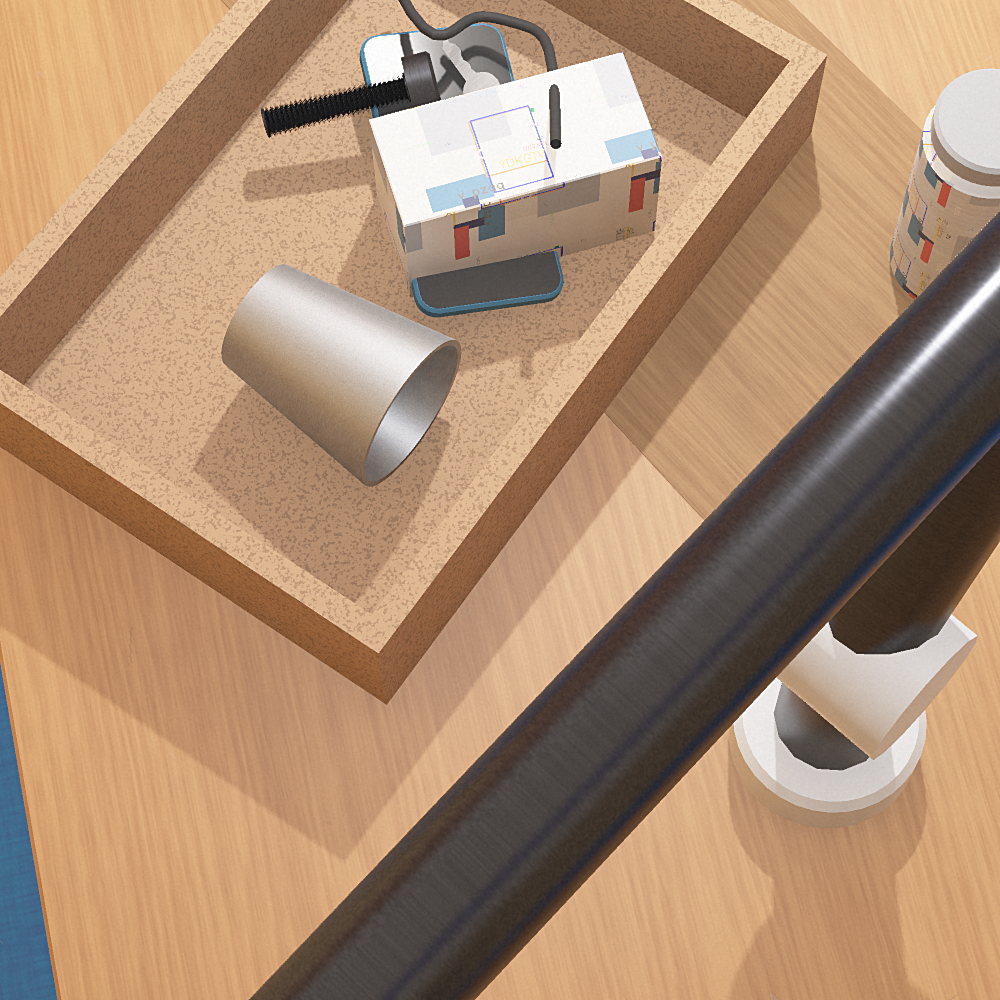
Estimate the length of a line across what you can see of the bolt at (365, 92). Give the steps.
True span ≈ 9.0 cm
Edge pixels: (262, 118), (434, 75)
Span in the image = √((434 − 262)² + (118 − 75)²) = 177 px
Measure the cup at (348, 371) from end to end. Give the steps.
True span ≈ 11.5 cm
Edge pixels: (243, 301), (430, 426)
Span in the image = √((430 − 243)² + (426 − 301)²) = 225 px
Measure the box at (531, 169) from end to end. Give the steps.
True span ≈ 14.2 cm
Edge pixels: (382, 210), (653, 136)
Span in the image = √((653 − 382)² + (210 − 136)²) = 281 px
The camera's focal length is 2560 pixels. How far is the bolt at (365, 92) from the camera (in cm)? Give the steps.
Depth = focal length × true span / span in the image = 2560 × 9.0 / 177 = 130.2 cm
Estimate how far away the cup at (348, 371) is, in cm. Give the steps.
Depth = focal length × true span / span in the image = 2560 × 11.5 / 225 = 130.8 cm
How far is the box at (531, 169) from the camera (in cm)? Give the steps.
Depth = focal length × true span / span in the image = 2560 × 14.2 / 281 = 129.4 cm
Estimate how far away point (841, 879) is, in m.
1.184
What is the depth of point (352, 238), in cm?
131.1
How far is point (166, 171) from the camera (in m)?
1.287
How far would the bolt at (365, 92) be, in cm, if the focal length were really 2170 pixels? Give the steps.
Depth = focal length × true span / span in the image = 2170 × 9.0 / 177 = 110.3 cm
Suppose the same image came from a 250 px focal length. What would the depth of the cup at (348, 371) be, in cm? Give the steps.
Depth = focal length × true span / span in the image = 250 × 11.5 / 225 = 12.8 cm
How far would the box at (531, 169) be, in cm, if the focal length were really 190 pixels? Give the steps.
Depth = focal length × true span / span in the image = 190 × 14.2 / 281 = 9.6 cm
